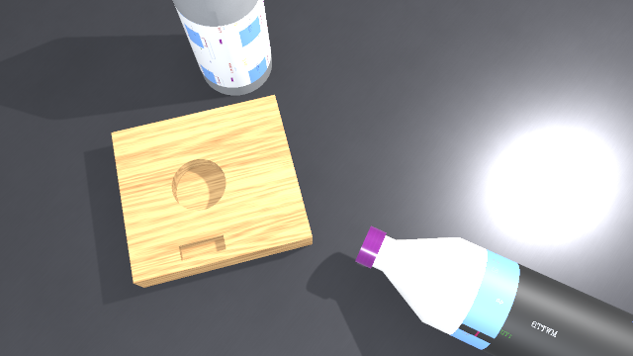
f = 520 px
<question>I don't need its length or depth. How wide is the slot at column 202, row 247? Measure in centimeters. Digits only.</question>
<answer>1.2</answer>
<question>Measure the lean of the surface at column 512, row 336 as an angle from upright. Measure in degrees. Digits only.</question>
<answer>51</answer>
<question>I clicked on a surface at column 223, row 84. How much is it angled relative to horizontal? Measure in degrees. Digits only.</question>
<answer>89</answer>
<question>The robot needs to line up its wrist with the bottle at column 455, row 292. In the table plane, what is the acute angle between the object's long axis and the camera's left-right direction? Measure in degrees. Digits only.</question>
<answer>25</answer>
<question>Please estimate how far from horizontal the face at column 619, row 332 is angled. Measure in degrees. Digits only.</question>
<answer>18</answer>
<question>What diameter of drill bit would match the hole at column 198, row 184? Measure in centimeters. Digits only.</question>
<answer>4.4</answer>
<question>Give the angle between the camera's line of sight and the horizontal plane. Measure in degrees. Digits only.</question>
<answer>71</answer>
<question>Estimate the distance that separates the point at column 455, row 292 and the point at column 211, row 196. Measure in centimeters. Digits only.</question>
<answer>21.1</answer>
